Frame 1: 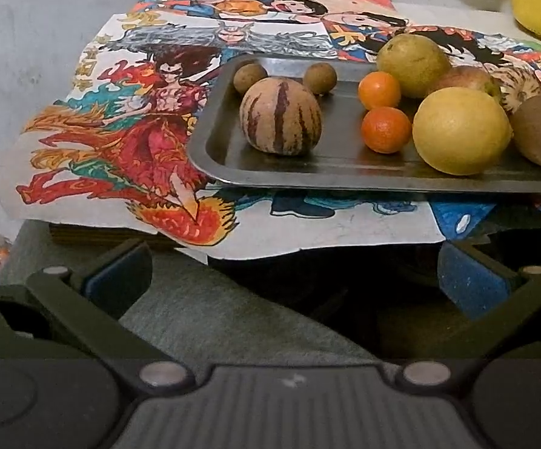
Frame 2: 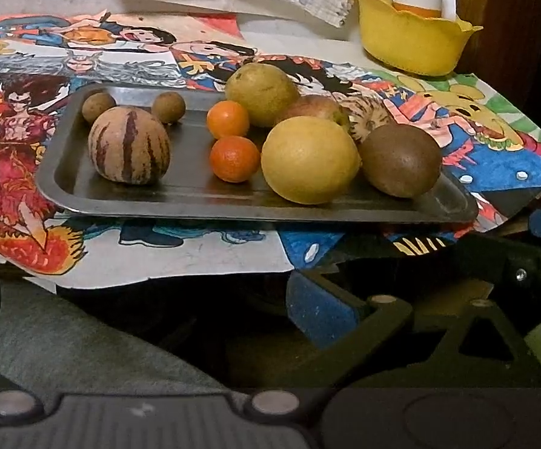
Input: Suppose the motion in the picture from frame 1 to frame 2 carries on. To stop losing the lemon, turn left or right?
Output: left
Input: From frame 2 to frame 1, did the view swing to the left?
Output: yes
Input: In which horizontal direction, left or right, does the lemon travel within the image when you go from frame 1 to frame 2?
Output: left
